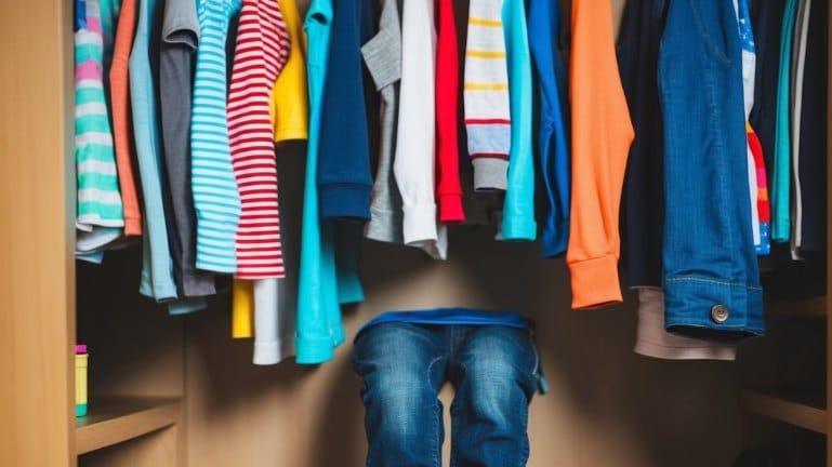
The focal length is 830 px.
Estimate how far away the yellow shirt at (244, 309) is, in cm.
125.2
